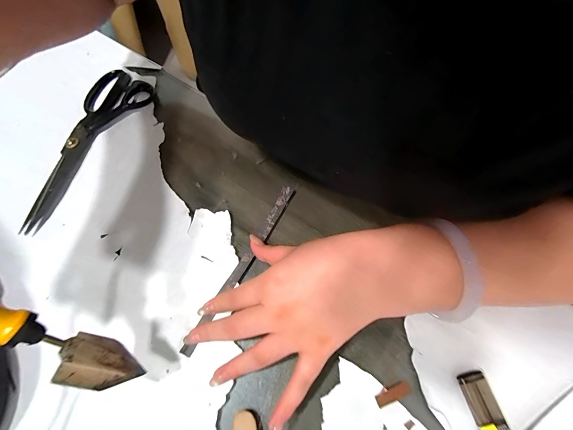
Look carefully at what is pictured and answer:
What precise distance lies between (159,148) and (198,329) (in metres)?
0.23

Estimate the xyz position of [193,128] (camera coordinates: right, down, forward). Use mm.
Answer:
(-122, -113, 386)

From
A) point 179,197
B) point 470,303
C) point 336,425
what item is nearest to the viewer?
point 470,303

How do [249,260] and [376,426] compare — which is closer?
[376,426]

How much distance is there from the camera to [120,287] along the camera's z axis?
0.971 ft

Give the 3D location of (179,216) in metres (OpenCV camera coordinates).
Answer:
(-0.118, 0.001, 0.326)

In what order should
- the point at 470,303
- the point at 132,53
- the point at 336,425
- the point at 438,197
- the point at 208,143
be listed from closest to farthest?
the point at 470,303 < the point at 336,425 < the point at 438,197 < the point at 208,143 < the point at 132,53

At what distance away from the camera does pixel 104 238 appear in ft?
1.04

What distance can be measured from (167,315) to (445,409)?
0.844 ft

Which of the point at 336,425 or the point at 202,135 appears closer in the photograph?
the point at 336,425

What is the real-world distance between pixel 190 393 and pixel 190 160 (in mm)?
250

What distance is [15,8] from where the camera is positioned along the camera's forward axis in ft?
0.72

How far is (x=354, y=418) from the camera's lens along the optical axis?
0.801 feet

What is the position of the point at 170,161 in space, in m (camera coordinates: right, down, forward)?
(-0.143, -0.066, 0.363)

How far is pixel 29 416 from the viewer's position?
0.834 ft

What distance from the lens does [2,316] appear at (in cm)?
17.1

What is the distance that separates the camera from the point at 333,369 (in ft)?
0.85

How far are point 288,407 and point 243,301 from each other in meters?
0.09

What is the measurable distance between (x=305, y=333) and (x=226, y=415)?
0.347 ft

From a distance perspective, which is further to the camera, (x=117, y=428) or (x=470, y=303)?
(x=117, y=428)

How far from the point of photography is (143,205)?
1.097 ft

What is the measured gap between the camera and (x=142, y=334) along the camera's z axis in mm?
277

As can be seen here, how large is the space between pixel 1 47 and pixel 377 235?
12.37 inches
